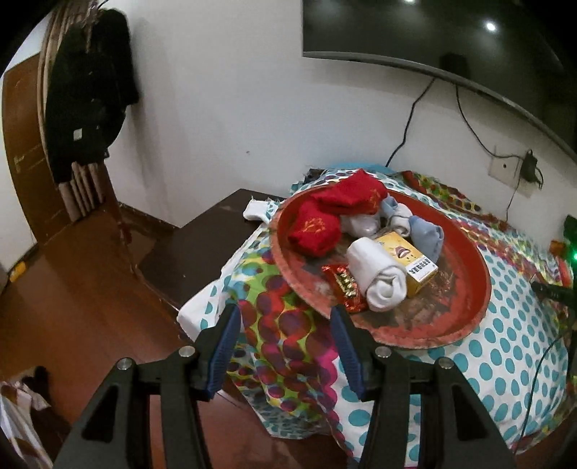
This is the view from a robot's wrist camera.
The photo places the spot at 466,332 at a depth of 14.8 cm.
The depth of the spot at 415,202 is 35.9 cm.
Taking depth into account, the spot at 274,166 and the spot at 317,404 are 65.1 cm apart.
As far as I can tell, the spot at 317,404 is 24.0 cm from the camera.
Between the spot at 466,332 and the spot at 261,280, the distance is 23.3 cm.
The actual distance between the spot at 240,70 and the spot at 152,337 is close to 106.1 cm.
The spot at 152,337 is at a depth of 76.7 cm.
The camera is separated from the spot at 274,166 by 68.1 cm.
